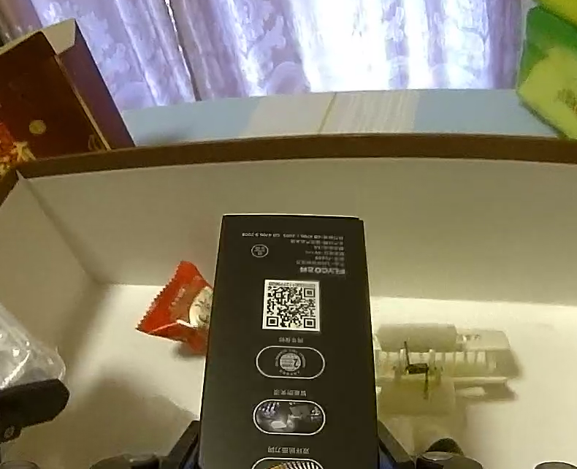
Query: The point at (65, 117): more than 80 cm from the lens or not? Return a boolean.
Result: False
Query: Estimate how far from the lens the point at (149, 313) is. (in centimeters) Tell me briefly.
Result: Somewhere near 30.0 cm.
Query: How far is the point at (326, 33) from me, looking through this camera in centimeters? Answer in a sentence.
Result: That's 131.1 cm.
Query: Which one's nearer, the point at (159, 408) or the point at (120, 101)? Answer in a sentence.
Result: The point at (159, 408) is closest.
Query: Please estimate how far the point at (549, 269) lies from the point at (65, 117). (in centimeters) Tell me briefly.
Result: approx 32.2 cm
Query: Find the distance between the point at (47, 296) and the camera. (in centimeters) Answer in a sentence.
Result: It's roughly 32.8 cm from the lens.
